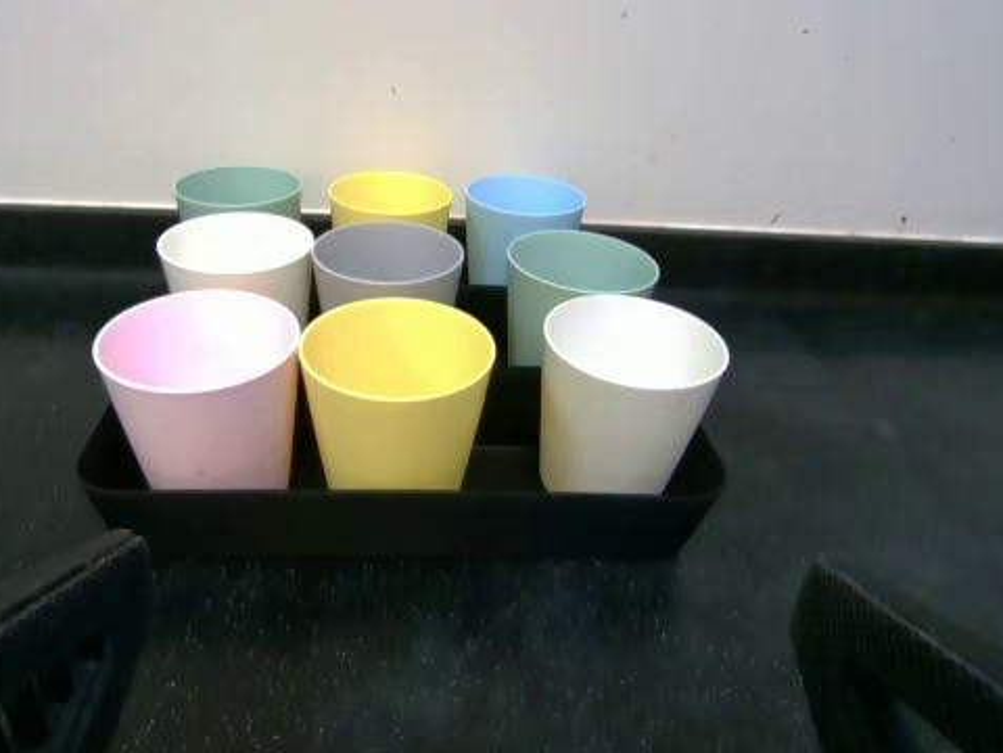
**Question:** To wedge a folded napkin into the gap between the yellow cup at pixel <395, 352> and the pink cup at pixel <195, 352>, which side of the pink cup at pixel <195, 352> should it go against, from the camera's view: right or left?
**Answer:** right

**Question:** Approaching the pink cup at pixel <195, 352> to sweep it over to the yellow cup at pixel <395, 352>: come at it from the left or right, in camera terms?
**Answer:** left

